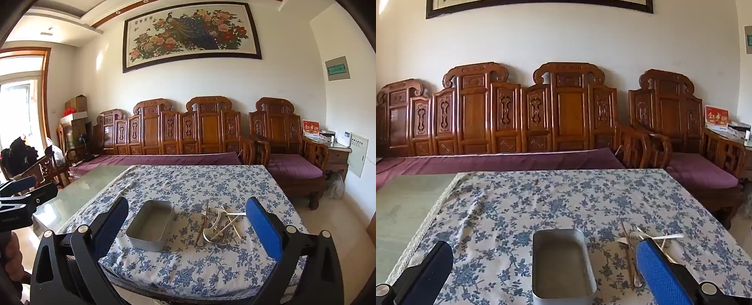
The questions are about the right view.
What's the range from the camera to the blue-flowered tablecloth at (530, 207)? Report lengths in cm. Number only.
73
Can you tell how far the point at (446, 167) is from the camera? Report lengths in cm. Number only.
134
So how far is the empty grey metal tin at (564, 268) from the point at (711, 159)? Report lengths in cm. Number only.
163
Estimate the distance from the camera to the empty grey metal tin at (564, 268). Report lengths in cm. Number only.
48
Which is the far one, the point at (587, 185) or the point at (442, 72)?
point at (442, 72)
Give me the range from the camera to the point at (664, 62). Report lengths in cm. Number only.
166
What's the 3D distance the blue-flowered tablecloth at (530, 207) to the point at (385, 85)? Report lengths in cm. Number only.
184
